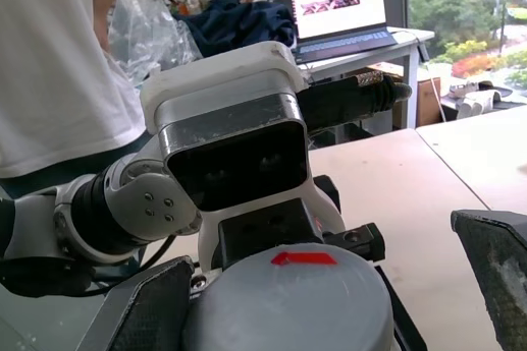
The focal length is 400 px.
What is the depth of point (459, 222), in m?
0.10
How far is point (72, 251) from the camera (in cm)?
27.0
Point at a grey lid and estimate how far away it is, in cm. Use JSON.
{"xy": [287, 343], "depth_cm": 8.5}
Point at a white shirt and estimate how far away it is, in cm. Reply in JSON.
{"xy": [50, 100], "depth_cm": 83.4}
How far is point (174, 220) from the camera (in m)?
0.24
